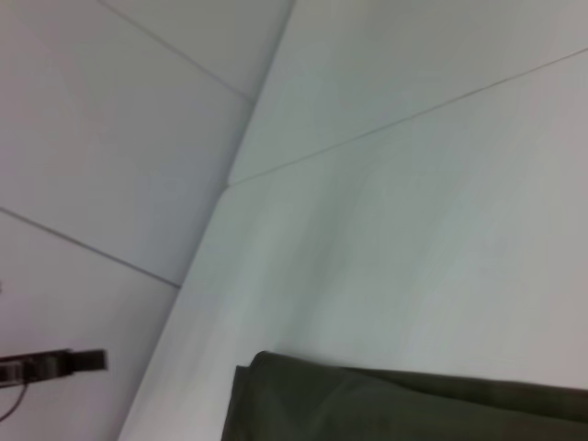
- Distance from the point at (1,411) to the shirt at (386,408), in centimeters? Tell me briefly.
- Approximately 69.9 cm.
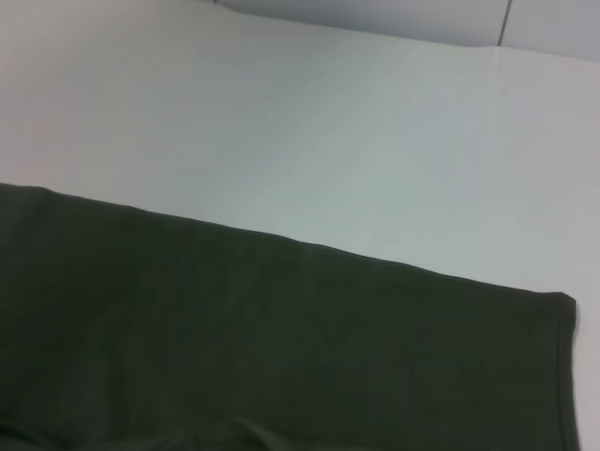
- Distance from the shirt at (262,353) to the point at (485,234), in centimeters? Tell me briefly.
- Approximately 21.6 cm.
